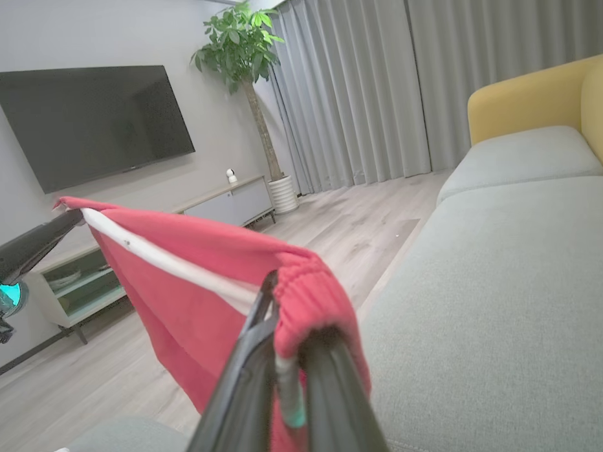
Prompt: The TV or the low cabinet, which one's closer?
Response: The TV.

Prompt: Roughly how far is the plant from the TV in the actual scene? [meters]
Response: 1.64 meters.

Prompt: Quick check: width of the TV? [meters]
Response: 0.73 meters.

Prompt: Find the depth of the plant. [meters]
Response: 2.95 meters.

